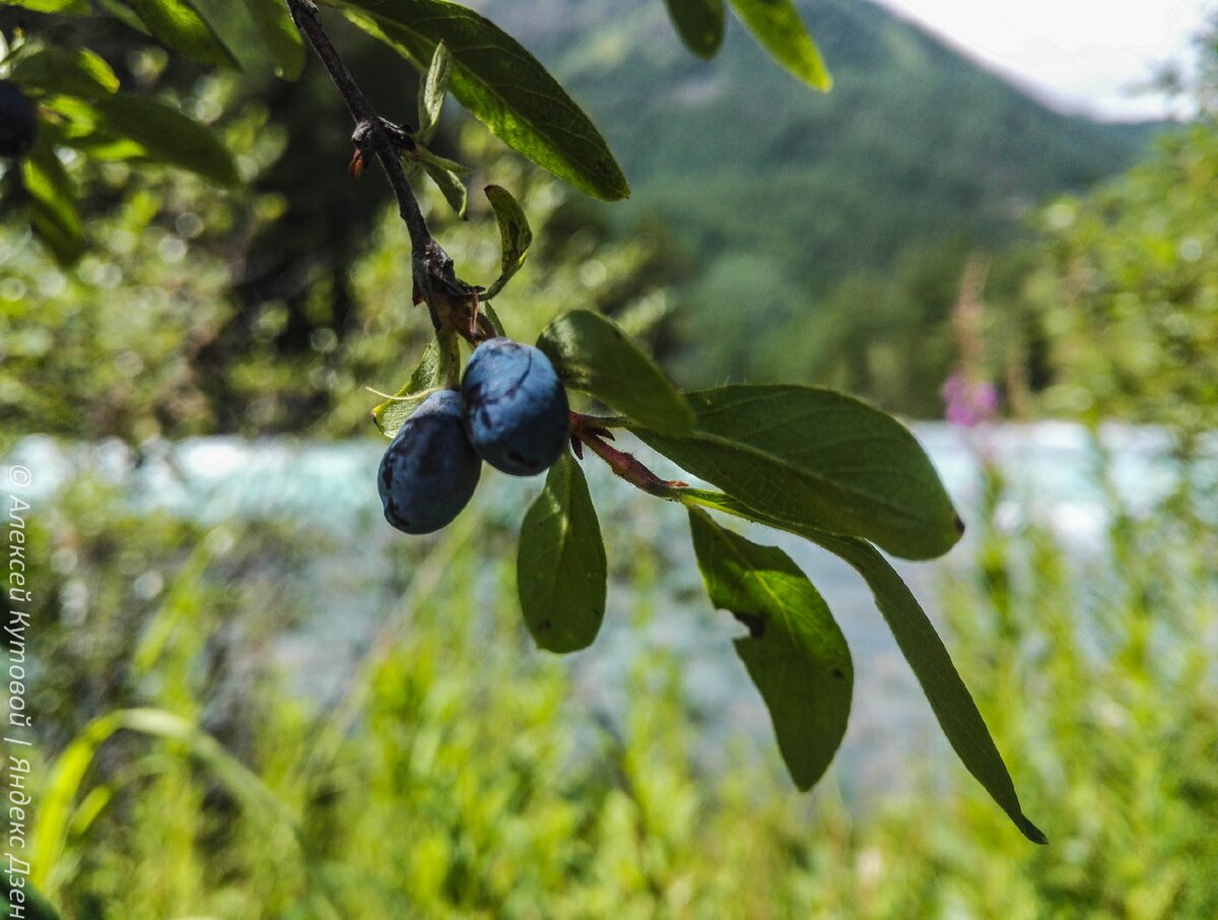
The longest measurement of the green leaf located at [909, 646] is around 38 millimeters.
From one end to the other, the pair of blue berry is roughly 18 millimeters.
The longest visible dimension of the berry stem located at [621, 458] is 12 millimeters.
